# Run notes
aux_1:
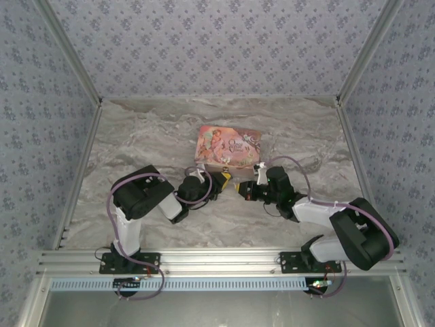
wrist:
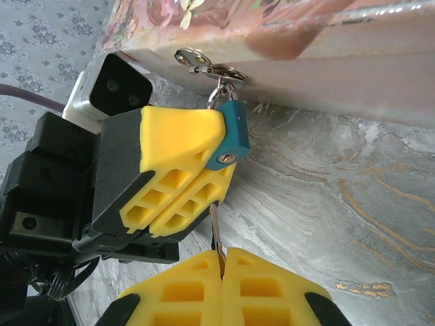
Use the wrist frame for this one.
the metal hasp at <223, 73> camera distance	121 millimetres
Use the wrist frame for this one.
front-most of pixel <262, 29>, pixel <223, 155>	pixel <262, 29>
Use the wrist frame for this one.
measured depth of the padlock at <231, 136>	110 millimetres
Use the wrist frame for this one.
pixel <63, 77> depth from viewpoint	631 millimetres
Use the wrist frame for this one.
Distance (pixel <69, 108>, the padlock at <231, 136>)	124 millimetres
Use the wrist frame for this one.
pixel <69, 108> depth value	173 millimetres
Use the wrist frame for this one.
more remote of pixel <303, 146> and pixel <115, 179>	pixel <303, 146>
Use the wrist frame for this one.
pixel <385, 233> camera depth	115 millimetres
